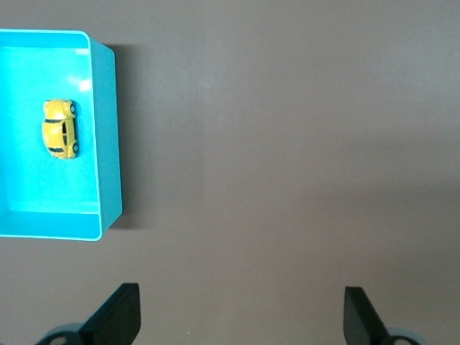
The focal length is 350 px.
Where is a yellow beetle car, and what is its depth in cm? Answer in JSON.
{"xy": [59, 124], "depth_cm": 58.5}
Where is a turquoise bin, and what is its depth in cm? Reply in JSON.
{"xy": [35, 194], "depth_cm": 64.8}
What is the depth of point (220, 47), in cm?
59.1
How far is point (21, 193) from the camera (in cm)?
64.8
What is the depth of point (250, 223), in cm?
65.1
